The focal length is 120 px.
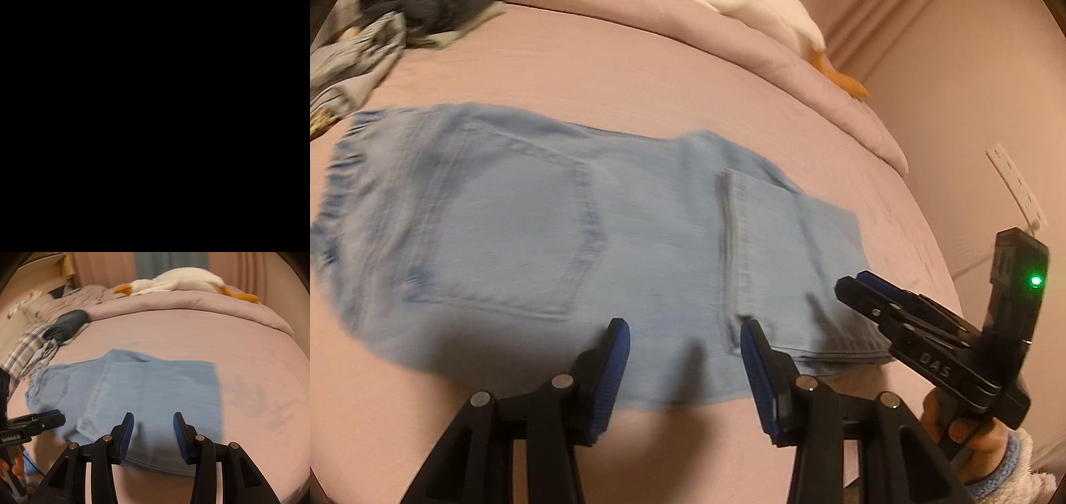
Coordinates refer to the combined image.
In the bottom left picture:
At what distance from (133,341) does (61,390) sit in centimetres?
22.8

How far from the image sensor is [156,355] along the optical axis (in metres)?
0.256

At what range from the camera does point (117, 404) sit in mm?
181

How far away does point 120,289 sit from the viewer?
1.832 ft

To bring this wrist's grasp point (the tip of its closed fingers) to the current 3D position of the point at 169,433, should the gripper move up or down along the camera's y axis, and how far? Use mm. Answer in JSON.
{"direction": "down", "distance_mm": 26}

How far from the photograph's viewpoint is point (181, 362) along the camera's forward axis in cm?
21.2

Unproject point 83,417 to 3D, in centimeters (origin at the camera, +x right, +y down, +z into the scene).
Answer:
(-12.2, 5.7, 17.3)

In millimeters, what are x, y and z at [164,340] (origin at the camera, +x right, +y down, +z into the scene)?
(23, -115, 295)

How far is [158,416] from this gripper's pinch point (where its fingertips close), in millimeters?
33

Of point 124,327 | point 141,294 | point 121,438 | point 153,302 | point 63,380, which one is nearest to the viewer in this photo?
point 121,438

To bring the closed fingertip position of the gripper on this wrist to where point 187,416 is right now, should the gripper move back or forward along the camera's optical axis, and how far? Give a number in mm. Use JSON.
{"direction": "forward", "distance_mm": 26}

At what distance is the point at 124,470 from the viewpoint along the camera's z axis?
0.121 meters

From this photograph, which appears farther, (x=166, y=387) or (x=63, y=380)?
(x=63, y=380)

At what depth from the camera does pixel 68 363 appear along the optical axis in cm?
31.0

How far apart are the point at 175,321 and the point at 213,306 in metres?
0.215

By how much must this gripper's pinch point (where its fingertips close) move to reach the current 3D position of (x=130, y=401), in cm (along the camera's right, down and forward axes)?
(-3.9, -1.2, 5.3)

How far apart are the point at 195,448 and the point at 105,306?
67.8 cm

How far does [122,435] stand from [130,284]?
0.863 meters

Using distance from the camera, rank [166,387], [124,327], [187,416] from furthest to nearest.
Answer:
[124,327] > [166,387] > [187,416]

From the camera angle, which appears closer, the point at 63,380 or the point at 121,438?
the point at 121,438

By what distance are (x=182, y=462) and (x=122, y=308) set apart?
615mm

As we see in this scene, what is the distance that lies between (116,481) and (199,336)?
35.7cm

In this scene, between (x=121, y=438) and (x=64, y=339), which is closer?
(x=121, y=438)

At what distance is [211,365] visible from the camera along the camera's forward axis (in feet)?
0.660

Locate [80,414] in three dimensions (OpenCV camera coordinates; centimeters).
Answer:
(-13.1, 5.1, 17.9)

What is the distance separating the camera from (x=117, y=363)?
232mm

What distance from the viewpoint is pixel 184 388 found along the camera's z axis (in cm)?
18.3
